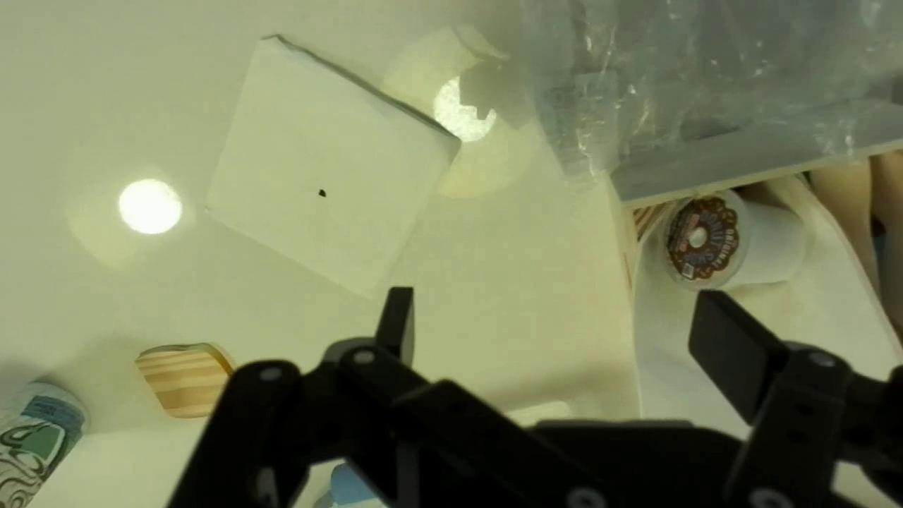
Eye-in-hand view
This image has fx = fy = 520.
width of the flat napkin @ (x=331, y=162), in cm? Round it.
Approximately 12 cm.
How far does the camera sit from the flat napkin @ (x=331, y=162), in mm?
Approximately 304 mm.
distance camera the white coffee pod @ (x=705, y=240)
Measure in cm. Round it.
Approximately 23 cm.
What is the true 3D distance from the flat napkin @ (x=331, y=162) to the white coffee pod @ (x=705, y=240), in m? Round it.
Approximately 0.20 m.
